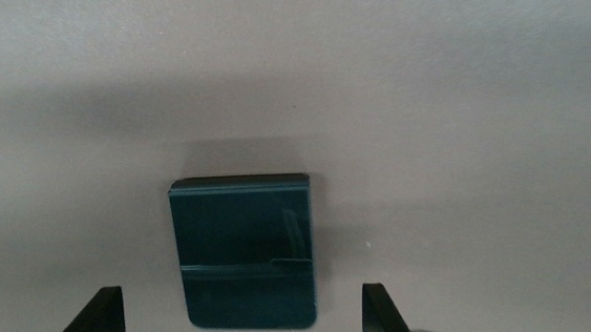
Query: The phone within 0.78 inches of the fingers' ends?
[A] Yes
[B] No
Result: [B]
